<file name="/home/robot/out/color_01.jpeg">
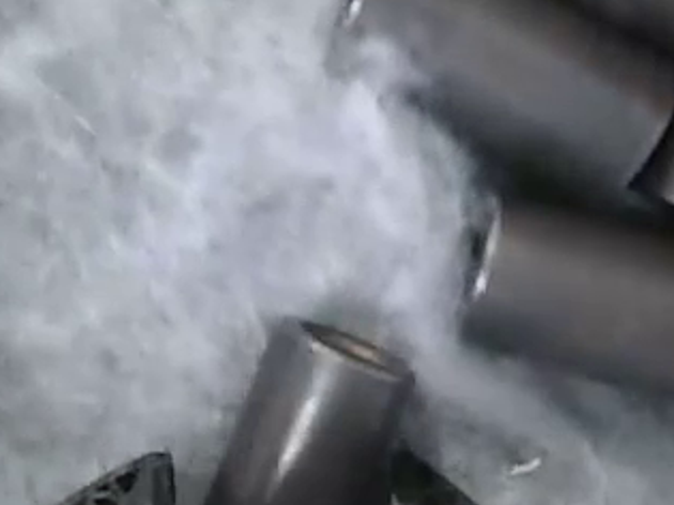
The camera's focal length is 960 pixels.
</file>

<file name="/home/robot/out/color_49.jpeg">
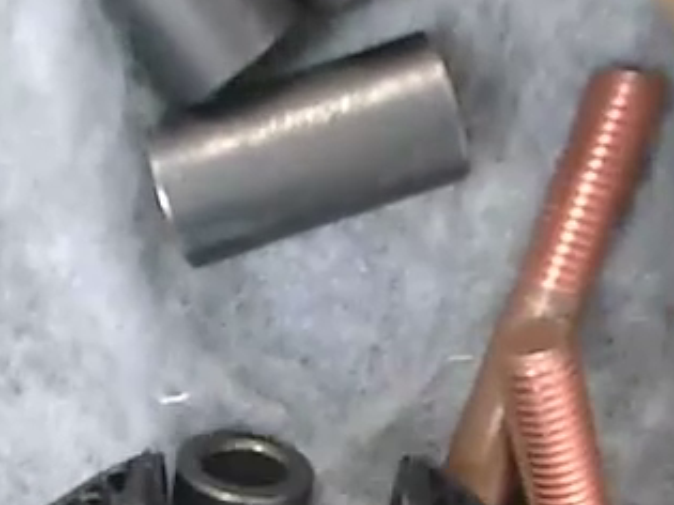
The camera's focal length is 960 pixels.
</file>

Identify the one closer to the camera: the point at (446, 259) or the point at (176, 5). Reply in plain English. Out of the point at (446, 259) and the point at (176, 5), closest to the camera is the point at (176, 5).
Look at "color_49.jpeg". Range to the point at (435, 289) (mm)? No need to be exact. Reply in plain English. From the lens, the point at (435, 289) is about 133mm away.
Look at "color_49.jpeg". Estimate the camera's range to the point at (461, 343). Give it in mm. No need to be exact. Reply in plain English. Relative to the camera, the point at (461, 343) sits at a depth of 135mm.
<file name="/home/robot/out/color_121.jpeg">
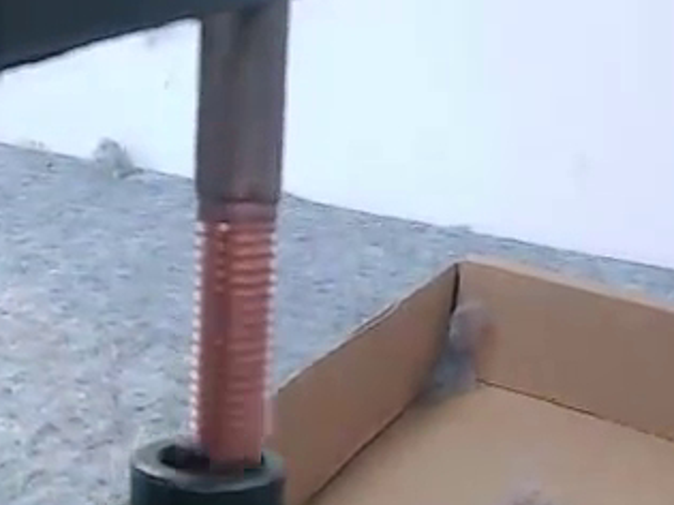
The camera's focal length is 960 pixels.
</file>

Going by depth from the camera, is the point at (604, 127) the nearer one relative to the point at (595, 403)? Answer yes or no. No.
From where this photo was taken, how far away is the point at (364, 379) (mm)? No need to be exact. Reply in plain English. Along the camera's viewing axis, the point at (364, 379) is 267mm out.
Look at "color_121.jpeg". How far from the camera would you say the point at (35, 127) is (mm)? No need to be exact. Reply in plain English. The distance from the camera to the point at (35, 127) is 562mm.
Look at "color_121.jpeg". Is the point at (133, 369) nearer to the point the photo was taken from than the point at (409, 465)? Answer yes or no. No.
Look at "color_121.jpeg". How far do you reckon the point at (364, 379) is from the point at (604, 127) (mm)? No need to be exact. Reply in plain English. The actual distance between the point at (364, 379) and the point at (604, 127) is close to 201mm.
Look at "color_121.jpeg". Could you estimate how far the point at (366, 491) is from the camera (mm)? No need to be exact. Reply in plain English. Measured from the camera, the point at (366, 491) is 263mm away.
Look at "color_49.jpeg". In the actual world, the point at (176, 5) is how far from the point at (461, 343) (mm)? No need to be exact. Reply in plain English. The straight-line distance between the point at (176, 5) and the point at (461, 343) is 59mm.
